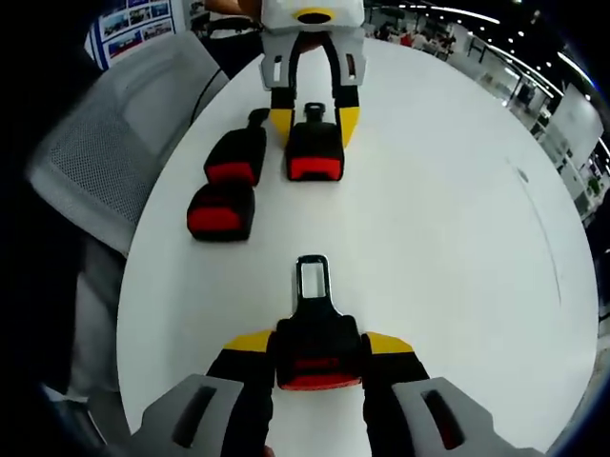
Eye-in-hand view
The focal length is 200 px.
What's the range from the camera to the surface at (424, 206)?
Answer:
18.2 cm.
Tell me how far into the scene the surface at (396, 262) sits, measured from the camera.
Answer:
15.6 cm.
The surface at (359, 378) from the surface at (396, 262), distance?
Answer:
9.6 cm.
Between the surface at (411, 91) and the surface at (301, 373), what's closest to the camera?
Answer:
The surface at (301, 373).
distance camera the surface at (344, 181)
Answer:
19.3 cm.
